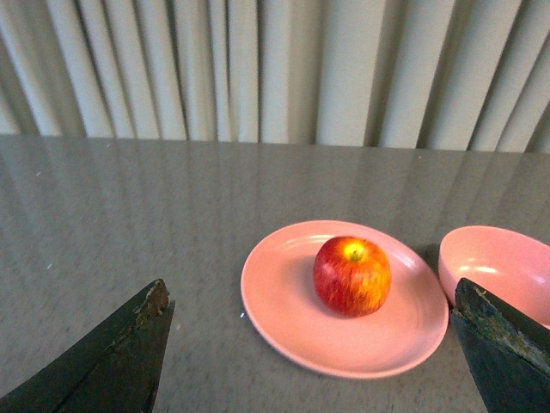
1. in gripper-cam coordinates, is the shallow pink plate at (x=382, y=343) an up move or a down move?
down
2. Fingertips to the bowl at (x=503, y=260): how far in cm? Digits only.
36
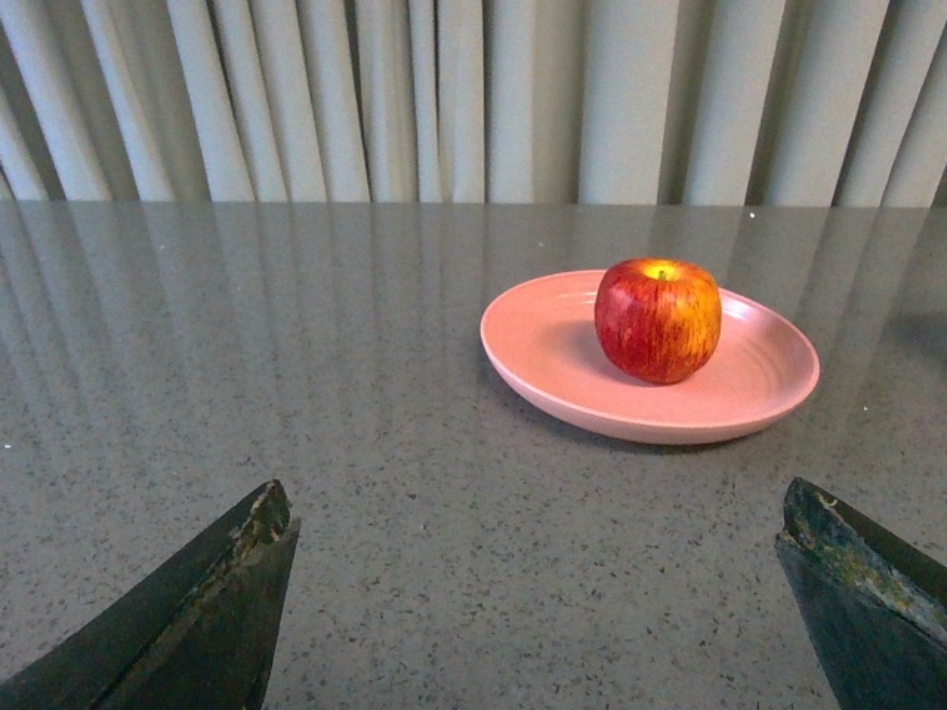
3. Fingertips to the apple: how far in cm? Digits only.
23
